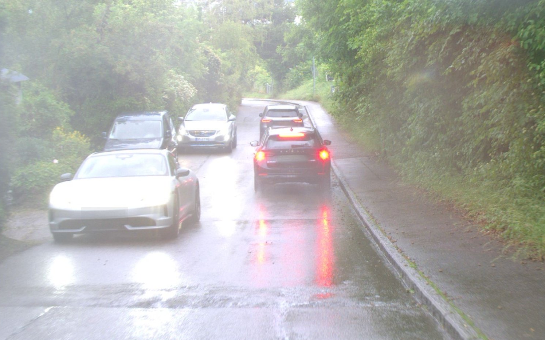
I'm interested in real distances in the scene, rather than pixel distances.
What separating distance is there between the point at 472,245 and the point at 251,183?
1154 centimetres

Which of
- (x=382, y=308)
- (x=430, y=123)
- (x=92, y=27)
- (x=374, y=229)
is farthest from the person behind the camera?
(x=92, y=27)

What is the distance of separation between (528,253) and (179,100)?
3244cm

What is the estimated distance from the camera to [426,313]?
1141 cm

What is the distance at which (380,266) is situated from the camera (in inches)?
614

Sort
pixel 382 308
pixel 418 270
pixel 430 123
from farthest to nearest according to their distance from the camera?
pixel 430 123 > pixel 418 270 > pixel 382 308

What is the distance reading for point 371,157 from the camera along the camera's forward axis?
38.1 metres

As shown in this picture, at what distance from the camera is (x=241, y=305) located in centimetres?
1208

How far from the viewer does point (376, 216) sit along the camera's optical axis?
21.6 m

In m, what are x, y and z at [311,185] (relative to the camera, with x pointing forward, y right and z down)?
(27.51, 0.86, 0.34)

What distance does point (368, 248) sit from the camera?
17634 millimetres

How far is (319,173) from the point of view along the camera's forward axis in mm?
27281

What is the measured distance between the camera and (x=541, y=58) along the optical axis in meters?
15.7

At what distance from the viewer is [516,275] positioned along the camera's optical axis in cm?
1293

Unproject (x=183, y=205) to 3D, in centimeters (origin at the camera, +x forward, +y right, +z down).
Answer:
(1930, -137, 55)

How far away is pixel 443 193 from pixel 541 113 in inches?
359

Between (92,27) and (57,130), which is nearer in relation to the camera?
(57,130)

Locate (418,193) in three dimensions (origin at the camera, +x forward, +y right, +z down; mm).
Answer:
(25559, 2997, 478)

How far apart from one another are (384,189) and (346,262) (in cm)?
1110

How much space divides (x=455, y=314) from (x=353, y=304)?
1759 millimetres

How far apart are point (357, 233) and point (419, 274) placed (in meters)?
6.20

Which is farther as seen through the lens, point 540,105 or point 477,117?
point 477,117
